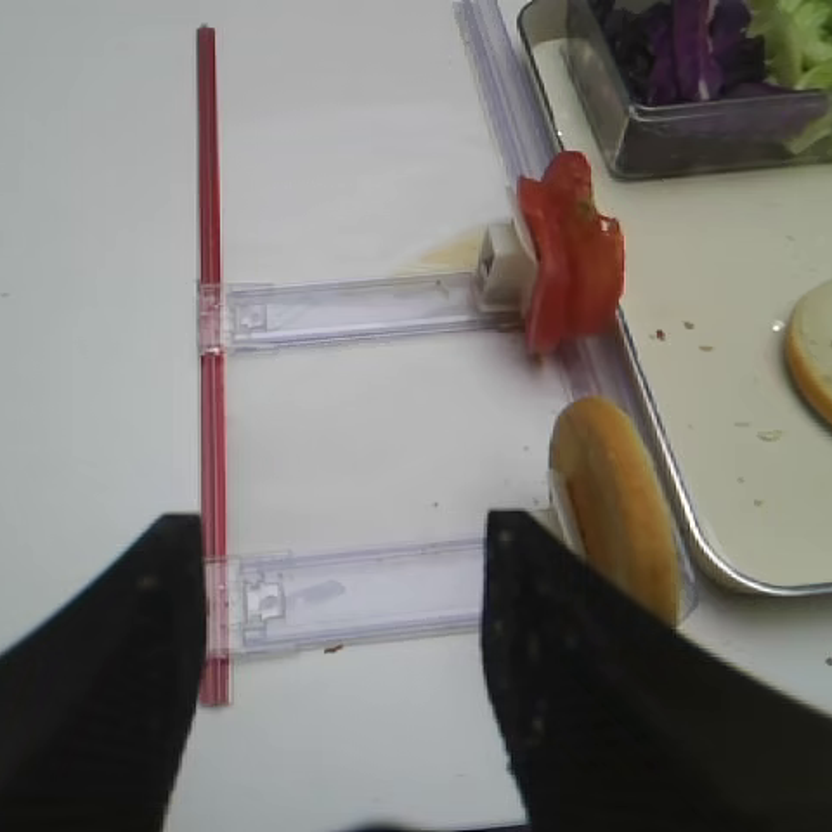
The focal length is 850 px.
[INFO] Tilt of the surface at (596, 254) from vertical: 42 degrees
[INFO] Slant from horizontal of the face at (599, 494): 87 degrees
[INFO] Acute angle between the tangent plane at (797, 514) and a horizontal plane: 1 degree
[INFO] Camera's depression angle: 59 degrees
